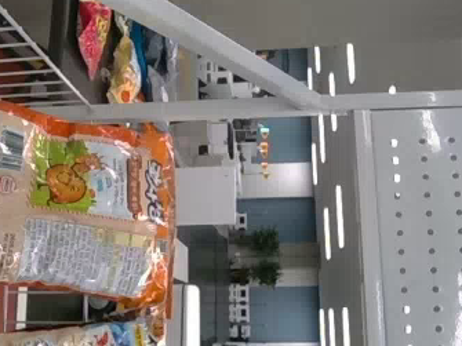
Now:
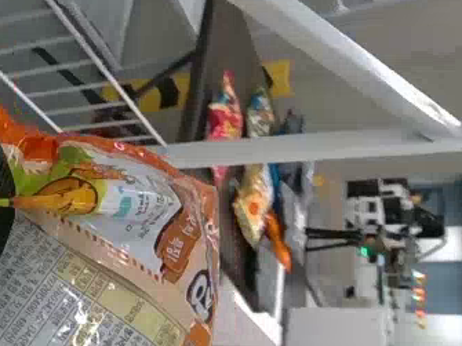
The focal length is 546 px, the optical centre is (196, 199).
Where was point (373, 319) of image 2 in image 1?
[226, 175]
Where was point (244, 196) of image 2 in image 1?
[116, 85]
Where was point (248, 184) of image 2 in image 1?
[119, 72]
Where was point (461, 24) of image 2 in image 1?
out of view
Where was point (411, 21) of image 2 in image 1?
out of view
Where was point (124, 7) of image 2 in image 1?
out of view
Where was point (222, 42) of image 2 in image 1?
out of view
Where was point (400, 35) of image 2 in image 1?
out of view
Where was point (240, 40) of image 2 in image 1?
out of view
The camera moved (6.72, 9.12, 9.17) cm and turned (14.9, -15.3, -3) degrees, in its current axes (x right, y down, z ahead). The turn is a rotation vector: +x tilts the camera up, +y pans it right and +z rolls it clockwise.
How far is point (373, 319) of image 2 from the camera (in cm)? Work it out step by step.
In image 1: (226, 175)
Lens distortion: small
Corrected for the turn = (226, 175) rotated by (-14.9, 15.3, 3) degrees = (379, 328)
Parallax in y = 328 - 319 = 9 px, too small to triangulate
Estimated depth ≈ 488.3 cm
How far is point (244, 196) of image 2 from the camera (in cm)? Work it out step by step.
In image 1: (116, 85)
Lens distortion: small
Corrected for the turn = (116, 85) rotated by (-14.9, 15.3, 3) degrees = (266, 229)
Parallax in y = 229 - 196 = 33 px
Pixels from centre = 229 - 199 = 30 px
Depth = (focal length · move down - pixels from centre · move ahead) / parallax = (546 · 9.12 - 30 · 9.17) / 33 = (4979.52 - 275.1) / 33 = 4704.42 / 33 = 142.6 cm
